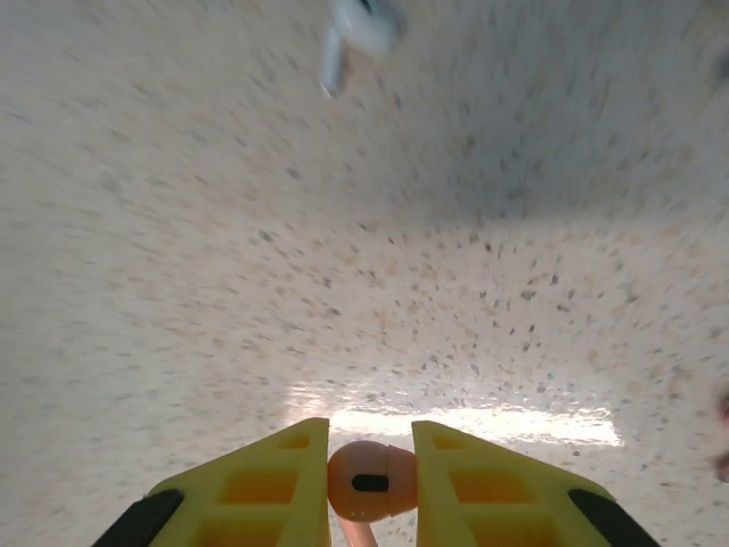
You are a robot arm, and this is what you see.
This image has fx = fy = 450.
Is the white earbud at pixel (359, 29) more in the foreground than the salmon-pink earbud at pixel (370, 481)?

No.

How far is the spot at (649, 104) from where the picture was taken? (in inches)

Depth: 5.1 in.

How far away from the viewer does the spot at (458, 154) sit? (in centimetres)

Roughly 14.7 cm.

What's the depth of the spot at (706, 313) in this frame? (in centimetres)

About 13.8 cm.

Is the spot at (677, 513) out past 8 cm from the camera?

Yes.

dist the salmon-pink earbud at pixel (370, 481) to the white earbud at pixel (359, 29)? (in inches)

Estimated: 4.9 in.

